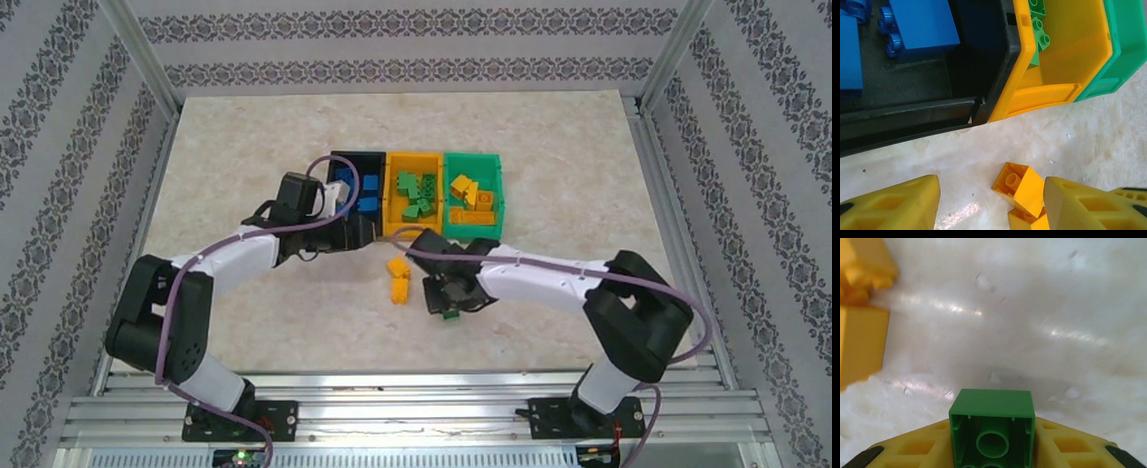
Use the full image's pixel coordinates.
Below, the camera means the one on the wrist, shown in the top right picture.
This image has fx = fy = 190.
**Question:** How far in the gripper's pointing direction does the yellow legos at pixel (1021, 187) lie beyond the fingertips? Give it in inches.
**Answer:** 2.0 inches ahead.

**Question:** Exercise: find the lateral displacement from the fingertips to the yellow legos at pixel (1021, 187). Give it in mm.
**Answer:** Estimate: 26 millimeters right.

